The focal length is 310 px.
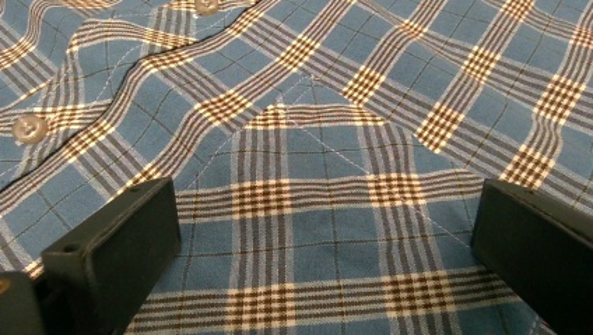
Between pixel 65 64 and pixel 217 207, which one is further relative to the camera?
pixel 65 64

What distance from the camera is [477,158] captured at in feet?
0.348

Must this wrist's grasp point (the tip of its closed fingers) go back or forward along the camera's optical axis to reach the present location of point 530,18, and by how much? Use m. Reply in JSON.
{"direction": "forward", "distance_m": 0.026}

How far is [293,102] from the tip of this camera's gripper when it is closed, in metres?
0.033

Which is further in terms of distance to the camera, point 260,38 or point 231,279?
point 260,38

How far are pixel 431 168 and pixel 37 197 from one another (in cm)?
13.3

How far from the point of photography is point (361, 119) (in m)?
0.114

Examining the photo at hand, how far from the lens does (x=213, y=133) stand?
0.107 metres

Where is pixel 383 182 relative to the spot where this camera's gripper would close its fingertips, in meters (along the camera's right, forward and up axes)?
(0.020, -0.011, 0.002)

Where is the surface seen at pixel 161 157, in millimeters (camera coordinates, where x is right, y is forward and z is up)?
(-47, 106, 4)

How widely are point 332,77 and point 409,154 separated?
44mm

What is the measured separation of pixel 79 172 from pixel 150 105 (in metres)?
0.033

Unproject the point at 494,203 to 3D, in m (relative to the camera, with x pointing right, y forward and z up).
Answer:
(0.048, 0.074, -0.009)

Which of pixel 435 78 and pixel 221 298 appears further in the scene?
pixel 435 78

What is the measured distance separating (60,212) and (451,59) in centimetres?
15.8

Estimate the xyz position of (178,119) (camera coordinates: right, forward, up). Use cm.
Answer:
(-4.2, 10.9, 1.7)

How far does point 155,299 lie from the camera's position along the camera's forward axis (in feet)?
0.250

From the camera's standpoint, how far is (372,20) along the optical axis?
0.135 meters

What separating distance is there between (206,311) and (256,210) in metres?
0.032

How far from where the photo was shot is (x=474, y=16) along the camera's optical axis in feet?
0.457

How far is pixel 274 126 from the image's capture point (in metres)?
0.110

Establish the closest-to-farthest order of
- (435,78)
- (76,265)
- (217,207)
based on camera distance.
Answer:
(76,265)
(217,207)
(435,78)

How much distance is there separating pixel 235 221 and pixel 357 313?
0.045 m

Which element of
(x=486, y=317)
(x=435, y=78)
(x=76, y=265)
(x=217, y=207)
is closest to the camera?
(x=76, y=265)

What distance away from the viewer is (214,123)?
0.360 feet

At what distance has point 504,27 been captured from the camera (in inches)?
5.35

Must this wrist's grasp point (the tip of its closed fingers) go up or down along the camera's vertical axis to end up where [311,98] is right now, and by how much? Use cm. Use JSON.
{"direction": "up", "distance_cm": 3.3}
